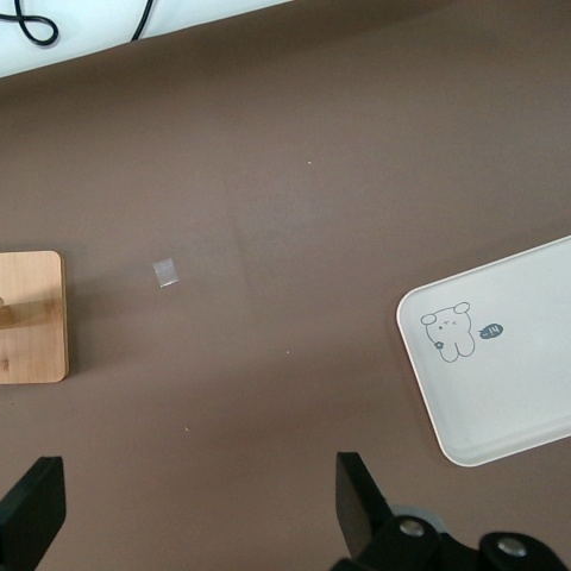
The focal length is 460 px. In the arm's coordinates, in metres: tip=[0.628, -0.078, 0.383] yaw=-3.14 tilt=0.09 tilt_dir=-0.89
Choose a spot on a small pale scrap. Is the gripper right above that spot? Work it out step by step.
Small pale scrap: pixel (165, 274)
Going straight down, the gripper lands at: (242, 336)
Gap right in the image ≈ -0.092 m
Gap up in the image ≈ 0.076 m
Image right, in the arm's axes = (cos(yaw), sin(yaw)) = (cos(-3.14), sin(-3.14)) = (-1.000, -0.002)
Image up, in the arm's axes = (-sin(yaw), cos(yaw)) = (0.002, -1.000)
Move = gap right × image right + gap up × image up = -0.092 × (-1.000, -0.002) + 0.076 × (0.002, -1.000) = (0.092, -0.076) m
New position = tip + move = (0.628, -0.078) + (0.092, -0.076) = (0.720, -0.154) m
Distance to move = √(0.092² + (-0.076)²) = 0.119 m
Lined up (within 0.02 m)? 0.119 ≥ 0.02, so no
